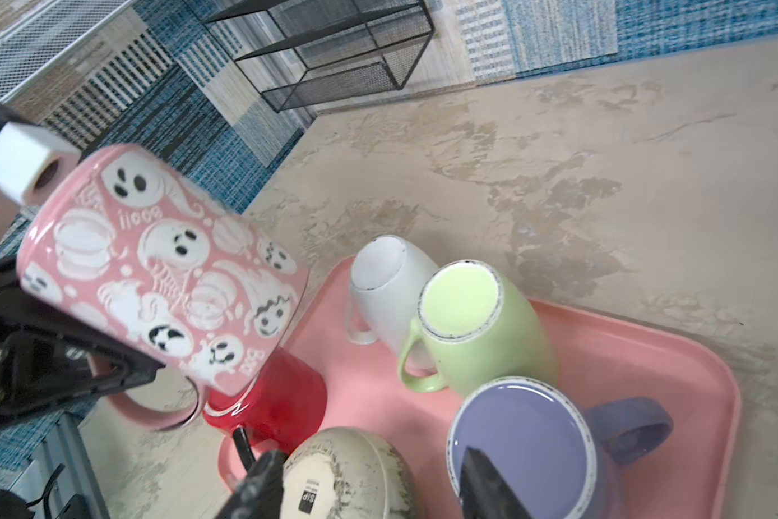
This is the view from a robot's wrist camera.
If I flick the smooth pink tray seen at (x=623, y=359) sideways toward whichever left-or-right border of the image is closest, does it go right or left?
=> right
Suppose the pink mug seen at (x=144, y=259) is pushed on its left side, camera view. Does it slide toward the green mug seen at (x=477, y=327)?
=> yes
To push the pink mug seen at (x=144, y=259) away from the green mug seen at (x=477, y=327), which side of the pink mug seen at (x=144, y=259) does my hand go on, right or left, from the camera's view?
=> right
